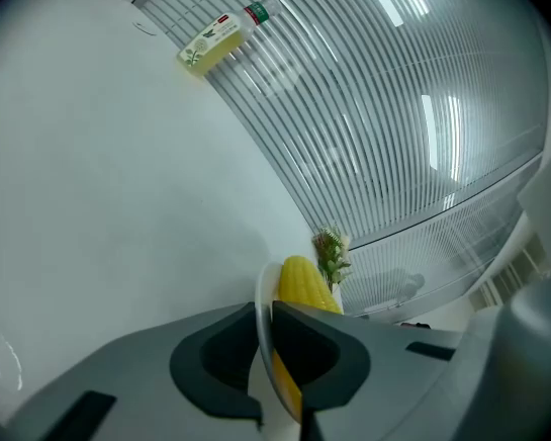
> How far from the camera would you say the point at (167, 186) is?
The range from the camera to the point at (167, 186) is 10.5 cm.
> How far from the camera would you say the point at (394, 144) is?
The range from the camera to the point at (394, 144) is 35.3 cm.
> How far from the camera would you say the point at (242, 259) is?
The range from the camera to the point at (242, 259) is 15.2 cm.
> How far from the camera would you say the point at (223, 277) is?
The range from the camera to the point at (223, 277) is 12.1 cm.
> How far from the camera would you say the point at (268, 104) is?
The range from the camera to the point at (268, 104) is 31.9 cm.
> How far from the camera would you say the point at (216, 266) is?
The range from the camera to the point at (216, 266) is 11.9 cm.
